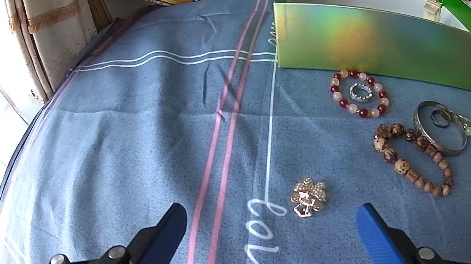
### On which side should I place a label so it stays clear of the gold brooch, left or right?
left

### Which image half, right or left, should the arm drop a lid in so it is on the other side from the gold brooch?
left

